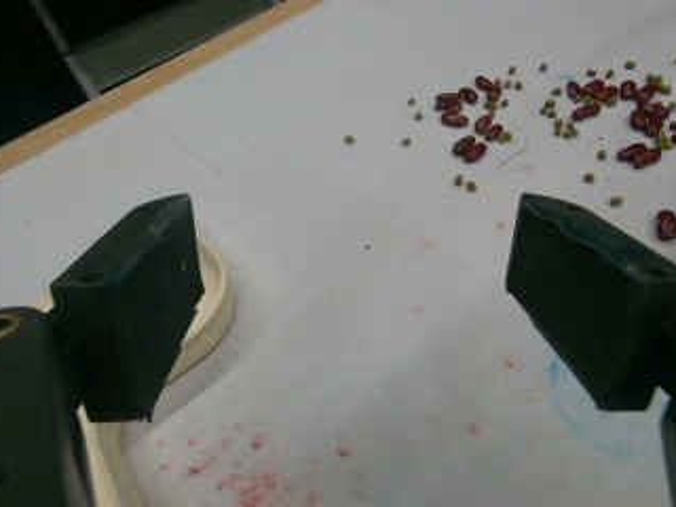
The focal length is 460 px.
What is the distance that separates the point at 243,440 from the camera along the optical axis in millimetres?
169

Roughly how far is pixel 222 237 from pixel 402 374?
125mm

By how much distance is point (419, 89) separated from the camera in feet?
1.021

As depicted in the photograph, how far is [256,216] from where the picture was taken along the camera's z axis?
0.831 ft

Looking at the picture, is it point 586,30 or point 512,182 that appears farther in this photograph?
point 586,30

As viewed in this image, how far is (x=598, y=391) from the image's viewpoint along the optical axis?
0.276ft

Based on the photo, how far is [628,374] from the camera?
0.080 metres

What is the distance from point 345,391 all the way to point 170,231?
106 mm

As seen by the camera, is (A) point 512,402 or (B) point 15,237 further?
(B) point 15,237

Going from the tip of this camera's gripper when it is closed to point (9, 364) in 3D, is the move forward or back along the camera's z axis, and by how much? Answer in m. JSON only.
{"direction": "back", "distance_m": 0.046}

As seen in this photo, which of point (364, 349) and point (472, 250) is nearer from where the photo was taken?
point (364, 349)

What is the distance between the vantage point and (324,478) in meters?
0.155

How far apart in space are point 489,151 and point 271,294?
0.144 m

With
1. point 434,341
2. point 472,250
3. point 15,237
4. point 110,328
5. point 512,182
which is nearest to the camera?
point 110,328

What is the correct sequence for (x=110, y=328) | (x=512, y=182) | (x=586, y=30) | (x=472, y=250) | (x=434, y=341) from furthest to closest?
(x=586, y=30)
(x=512, y=182)
(x=472, y=250)
(x=434, y=341)
(x=110, y=328)

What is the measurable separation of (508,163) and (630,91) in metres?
0.089

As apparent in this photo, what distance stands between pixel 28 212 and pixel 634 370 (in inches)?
13.37

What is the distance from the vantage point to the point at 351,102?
1.037 feet

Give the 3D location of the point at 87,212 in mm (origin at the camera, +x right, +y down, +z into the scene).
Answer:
(-158, -26, 286)

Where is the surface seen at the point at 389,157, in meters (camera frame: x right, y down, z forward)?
(0.030, -0.056, 0.268)

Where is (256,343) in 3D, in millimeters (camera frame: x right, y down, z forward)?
(-35, 39, 197)

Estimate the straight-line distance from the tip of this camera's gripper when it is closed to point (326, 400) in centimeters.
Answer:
9.0

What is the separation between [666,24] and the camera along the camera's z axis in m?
0.311

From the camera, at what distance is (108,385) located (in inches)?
3.05

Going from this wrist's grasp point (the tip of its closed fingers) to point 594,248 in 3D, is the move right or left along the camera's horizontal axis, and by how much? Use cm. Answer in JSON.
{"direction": "right", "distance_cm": 4.4}

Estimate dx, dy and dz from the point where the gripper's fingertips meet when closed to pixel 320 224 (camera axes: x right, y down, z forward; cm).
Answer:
(-1.3, -1.0, 13.2)

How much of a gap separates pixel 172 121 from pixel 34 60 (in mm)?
1403
